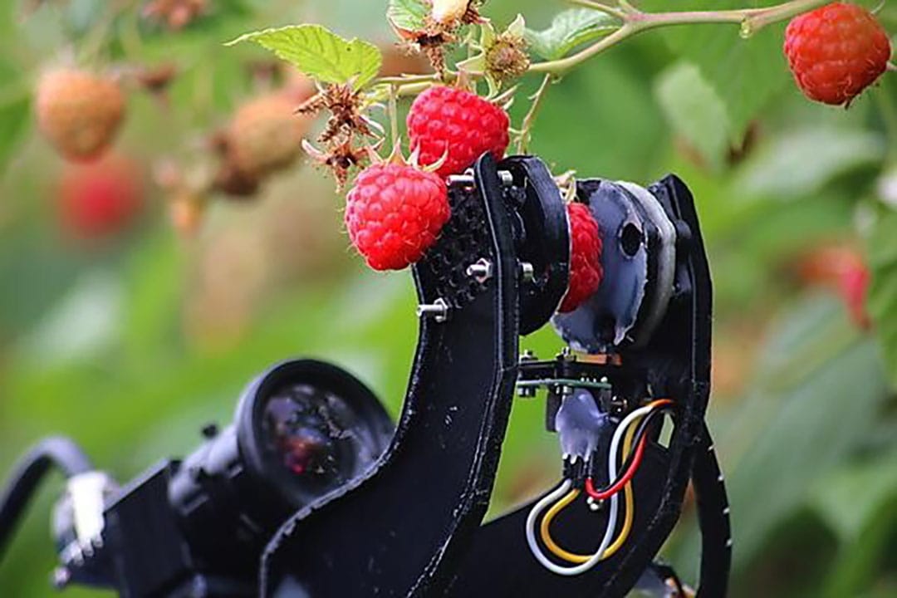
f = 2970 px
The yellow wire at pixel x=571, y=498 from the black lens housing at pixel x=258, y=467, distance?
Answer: Roughly 9 cm.
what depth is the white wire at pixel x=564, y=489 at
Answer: The depth is 54 cm.
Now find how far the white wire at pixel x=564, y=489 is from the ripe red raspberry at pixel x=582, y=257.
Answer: 4 cm
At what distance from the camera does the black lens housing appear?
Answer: About 60 cm from the camera.
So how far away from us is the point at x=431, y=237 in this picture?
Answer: Approximately 53 cm.
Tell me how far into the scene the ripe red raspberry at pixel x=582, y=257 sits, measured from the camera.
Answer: I'd say 54 cm.
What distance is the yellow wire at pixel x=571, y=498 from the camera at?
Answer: Roughly 54 cm.
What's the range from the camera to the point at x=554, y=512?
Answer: About 55 cm from the camera.
